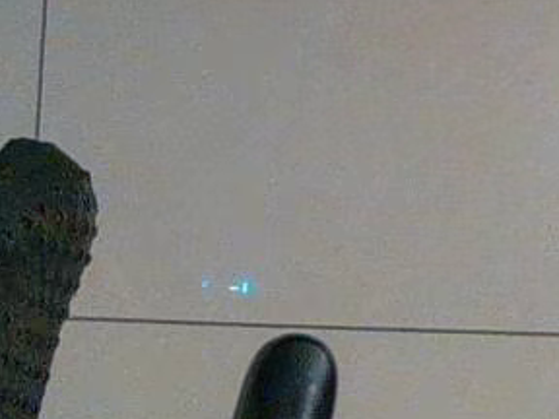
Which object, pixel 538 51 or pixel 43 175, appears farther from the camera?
pixel 538 51

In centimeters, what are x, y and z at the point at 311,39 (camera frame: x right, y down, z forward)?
(2.6, -13.9, 62.8)

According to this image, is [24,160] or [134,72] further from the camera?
[134,72]

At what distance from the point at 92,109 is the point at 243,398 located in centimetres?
26.1

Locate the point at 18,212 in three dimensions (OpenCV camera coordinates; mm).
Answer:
(-26, 0, 80)

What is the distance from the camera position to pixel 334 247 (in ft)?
2.076

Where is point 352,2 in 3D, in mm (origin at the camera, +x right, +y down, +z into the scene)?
(60, -170, 626)

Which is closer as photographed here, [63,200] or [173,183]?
[63,200]

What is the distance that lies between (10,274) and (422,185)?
574mm

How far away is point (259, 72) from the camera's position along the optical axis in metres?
0.631

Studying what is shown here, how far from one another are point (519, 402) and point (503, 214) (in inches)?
5.89

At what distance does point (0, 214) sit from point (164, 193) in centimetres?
55.9

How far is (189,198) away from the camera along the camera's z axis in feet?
2.078

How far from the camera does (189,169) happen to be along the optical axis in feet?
2.084

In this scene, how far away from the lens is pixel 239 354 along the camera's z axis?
2.096ft

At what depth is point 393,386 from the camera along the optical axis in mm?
636

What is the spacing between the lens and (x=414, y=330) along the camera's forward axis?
634mm

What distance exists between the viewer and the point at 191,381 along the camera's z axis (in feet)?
2.107

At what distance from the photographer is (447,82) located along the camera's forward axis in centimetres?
62.8

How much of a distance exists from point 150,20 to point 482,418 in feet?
1.369

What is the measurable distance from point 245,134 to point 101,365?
218mm
